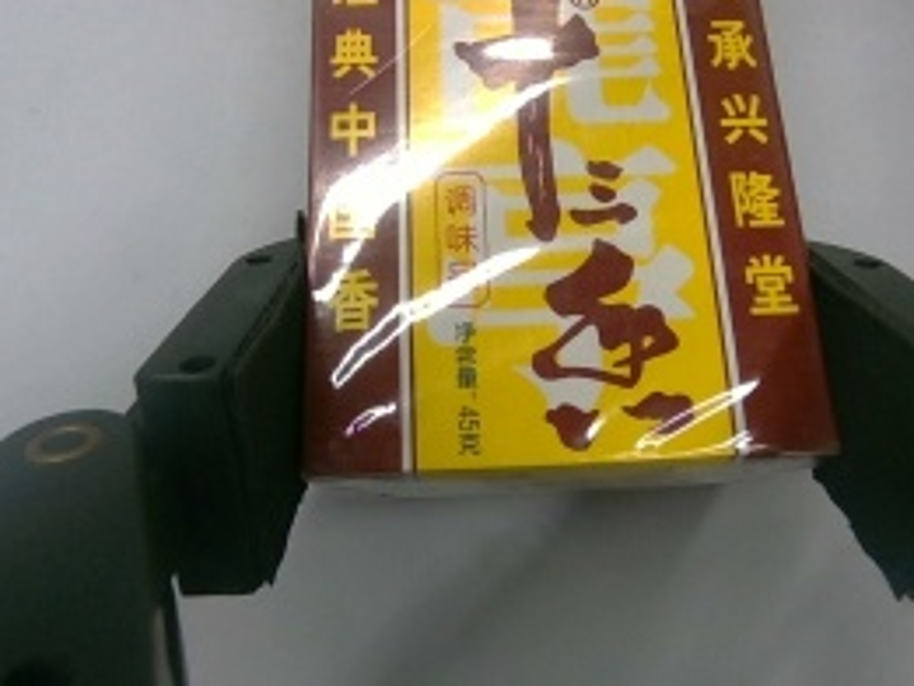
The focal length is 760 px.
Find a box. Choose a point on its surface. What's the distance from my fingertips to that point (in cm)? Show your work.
Where the fingertips would meet: at (538, 296), depth: about 10.8 cm
Box: at (562, 334), depth: about 7.8 cm
Forward = object depth - fingertip depth = 7.8 - 10.8 = -3.0 cm
Right of the fingertips: about 0.1 cm
Down from the fingertips: about 0.5 cm
Total distance = sqrt(forward^2 + right^2 + down^2) = sqrt((-3.0)^2 + 0.1^2 + 0.5^2) = 3.0 cm
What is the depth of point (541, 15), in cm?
9.0
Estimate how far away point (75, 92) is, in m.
0.132
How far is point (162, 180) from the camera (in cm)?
12.7
